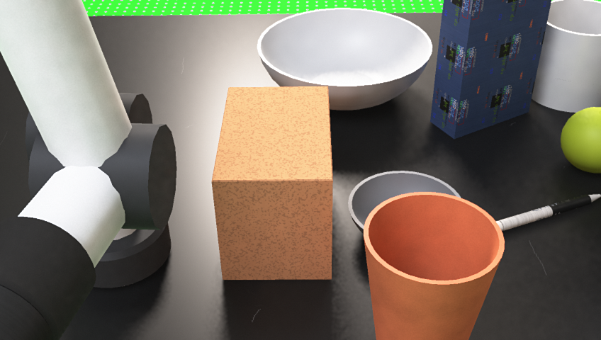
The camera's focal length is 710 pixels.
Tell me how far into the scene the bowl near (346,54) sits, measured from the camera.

approx. 0.805 m

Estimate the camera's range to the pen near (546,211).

approx. 0.581 m

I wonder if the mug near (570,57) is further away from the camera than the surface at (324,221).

yep

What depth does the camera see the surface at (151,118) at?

approx. 0.516 m

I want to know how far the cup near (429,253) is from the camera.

approx. 0.478 m

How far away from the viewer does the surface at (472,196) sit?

approx. 0.612 m

